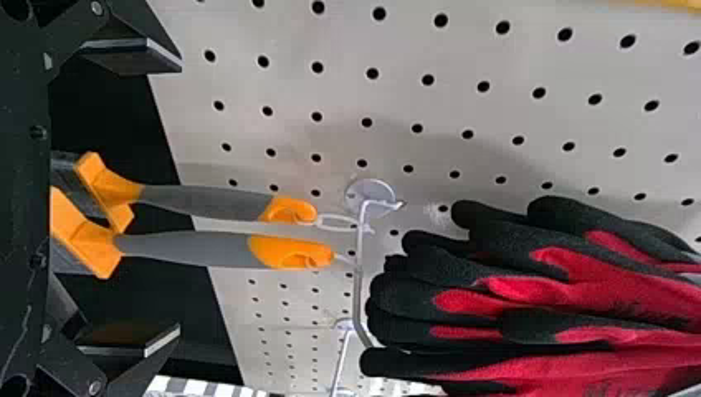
**From where this photo was taken, how far away is pixel (x=338, y=184)?**
24.3 centimeters.

**closest to cam between pixel (x=348, y=134) and pixel (x=357, y=40)?**
Pixel (x=357, y=40).

**If I'm looking through this camera, how far away is pixel (x=604, y=192)?**
22.6 centimeters.

**What distance is pixel (x=491, y=25) from the camera at?**
17.0 centimeters.

**Let me know whether pixel (x=387, y=103) is farther from the camera than 10 centimeters. (yes/no)**
Yes.

**For this image, determine the depth of pixel (x=655, y=169).**
21.1 centimeters.

**what's the real distance pixel (x=655, y=169) to pixel (x=491, y=25)**
13.8 centimeters.

**Estimate the real-world distance between pixel (x=338, y=184) and pixel (x=357, y=40).**
9.5 centimeters.

